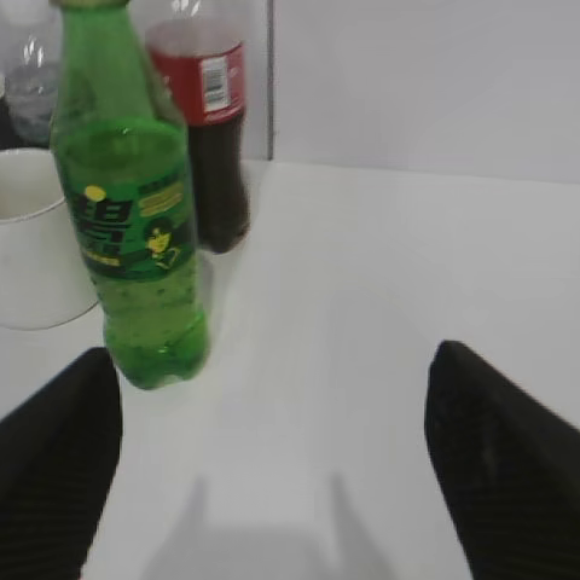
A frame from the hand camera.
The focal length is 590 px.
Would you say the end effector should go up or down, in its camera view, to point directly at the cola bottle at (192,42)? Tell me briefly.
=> The answer is up.
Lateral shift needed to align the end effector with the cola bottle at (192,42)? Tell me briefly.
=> 4.4 cm to the left.
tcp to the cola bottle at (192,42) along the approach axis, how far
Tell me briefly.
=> Looks like 27.6 cm.
